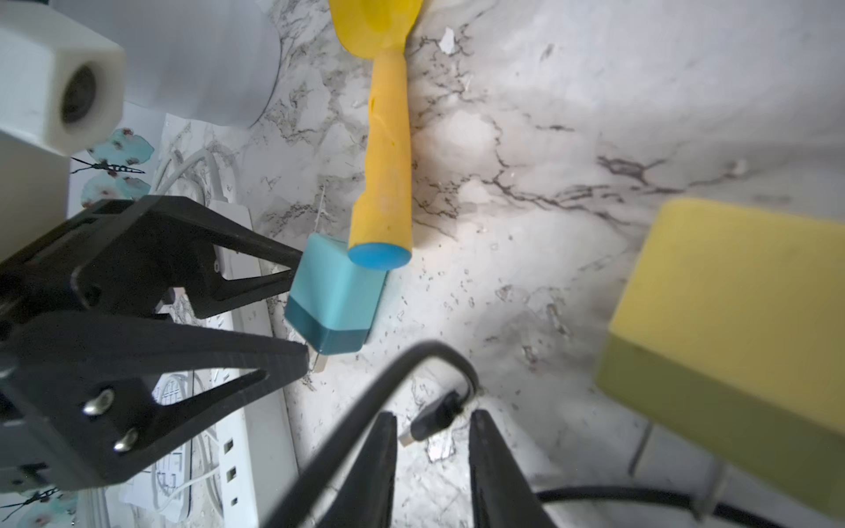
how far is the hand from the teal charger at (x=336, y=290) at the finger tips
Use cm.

Approx. 6.5 centimetres

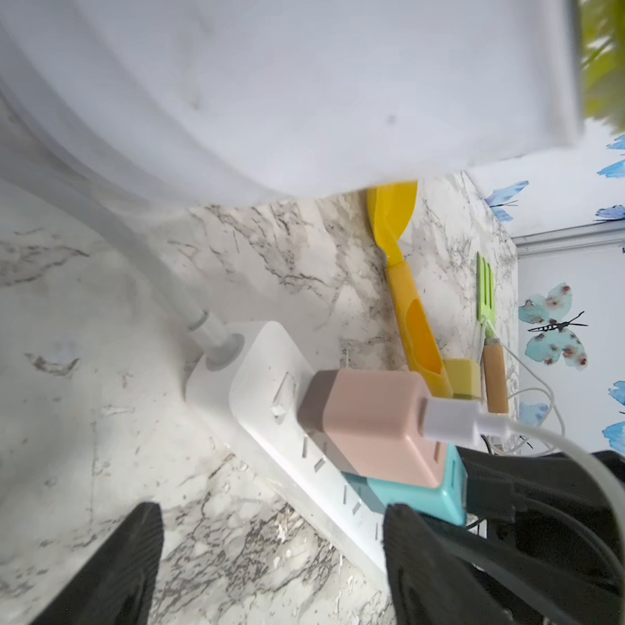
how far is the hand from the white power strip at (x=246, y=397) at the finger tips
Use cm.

Approx. 3.8 centimetres

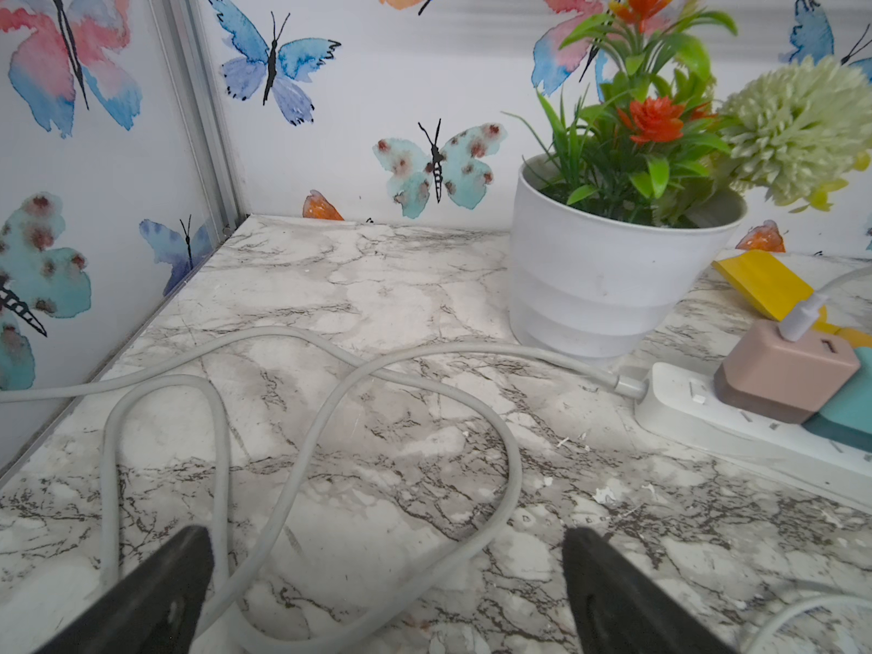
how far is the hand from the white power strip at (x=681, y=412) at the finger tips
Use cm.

Approx. 21.9 centimetres

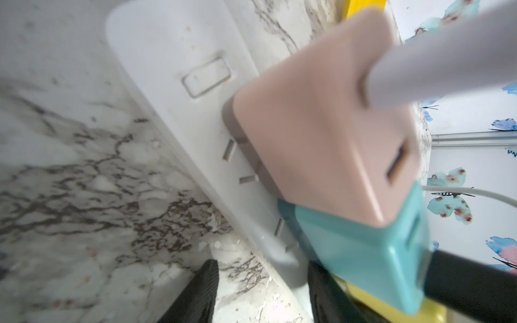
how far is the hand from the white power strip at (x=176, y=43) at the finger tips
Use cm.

Approx. 10.7 centimetres

